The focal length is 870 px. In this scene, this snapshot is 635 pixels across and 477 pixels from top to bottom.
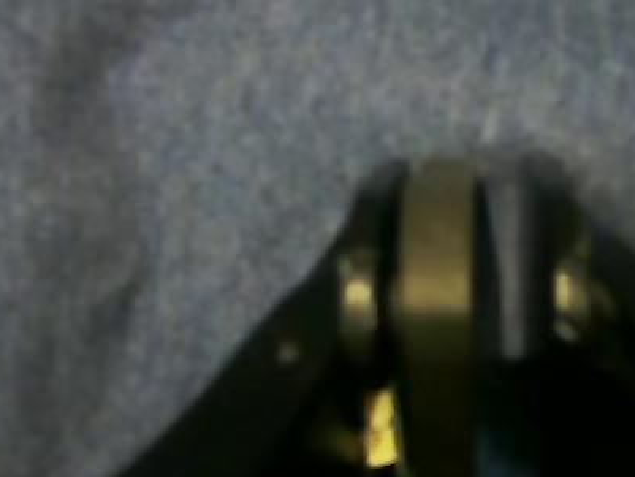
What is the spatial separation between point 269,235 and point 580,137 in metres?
0.05

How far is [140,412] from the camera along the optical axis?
0.515 ft

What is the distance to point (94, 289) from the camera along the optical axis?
0.523 feet

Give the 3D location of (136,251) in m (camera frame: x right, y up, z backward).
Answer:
(-0.028, -0.002, -0.156)

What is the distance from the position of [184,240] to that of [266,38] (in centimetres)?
3.5

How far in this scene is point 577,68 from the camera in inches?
5.02

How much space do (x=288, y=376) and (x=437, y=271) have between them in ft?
0.06

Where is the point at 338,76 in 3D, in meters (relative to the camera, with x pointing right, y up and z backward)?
(0.004, 0.025, -0.141)

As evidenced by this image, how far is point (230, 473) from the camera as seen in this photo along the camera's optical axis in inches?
2.81

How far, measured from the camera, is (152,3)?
155mm

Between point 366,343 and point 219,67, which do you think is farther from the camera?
point 219,67

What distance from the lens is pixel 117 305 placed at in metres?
0.16

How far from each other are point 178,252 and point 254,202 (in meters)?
0.02

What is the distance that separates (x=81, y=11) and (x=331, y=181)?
0.05 m

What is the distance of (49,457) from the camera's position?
6.46 inches

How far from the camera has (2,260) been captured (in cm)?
16.4

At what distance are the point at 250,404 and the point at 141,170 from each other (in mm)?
83

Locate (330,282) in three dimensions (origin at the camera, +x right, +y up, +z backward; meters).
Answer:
(0.002, -0.005, -0.095)

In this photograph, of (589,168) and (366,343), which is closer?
(366,343)

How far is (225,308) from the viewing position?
0.15 metres
